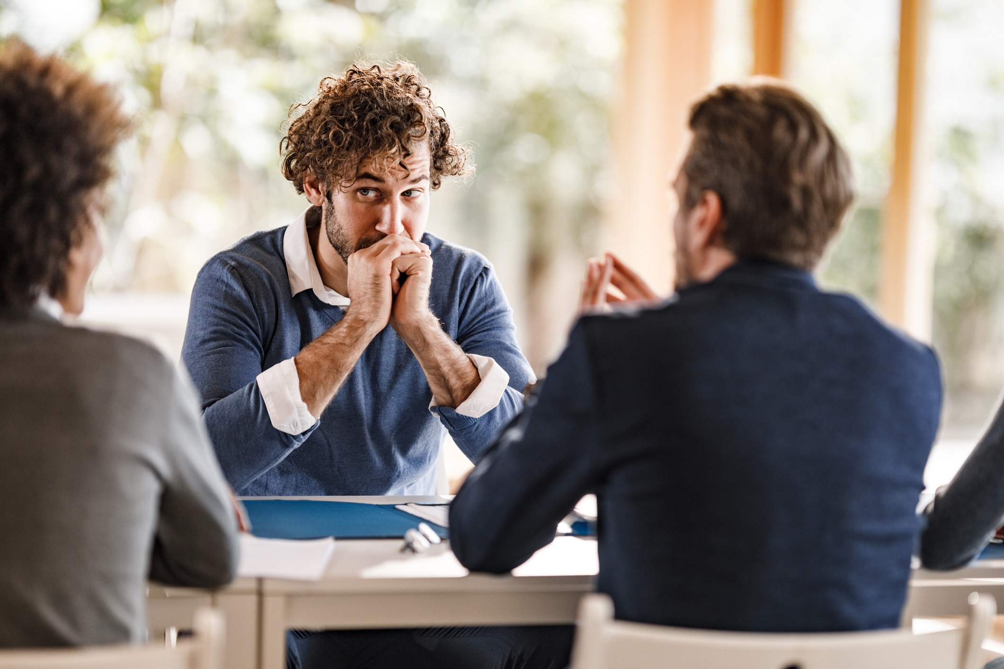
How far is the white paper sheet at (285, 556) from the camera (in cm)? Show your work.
Edges: (240, 554), (329, 559)
Real span ≈ 10.7 cm
Span in the image = √((329 − 240)² + (559 − 554)²) = 89 px
Focal length ≈ 2390 px
Depth = focal length × real span / span in the image = 2390 × 10.7 / 89 = 287.3 cm
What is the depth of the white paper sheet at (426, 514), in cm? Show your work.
Edges: (396, 507), (449, 510)
Real span ≈ 6.9 cm
Span in the image = √((449 − 396)² + (510 − 507)²) = 53 px
Depth = focal length × real span / span in the image = 2390 × 6.9 / 53 = 311.2 cm
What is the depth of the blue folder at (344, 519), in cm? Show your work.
Edges: (251, 528), (446, 528)
Real span ≈ 25.0 cm
Span in the image = 446 − 251 = 195 px
Depth = focal length × real span / span in the image = 2390 × 25.0 / 195 = 306.4 cm
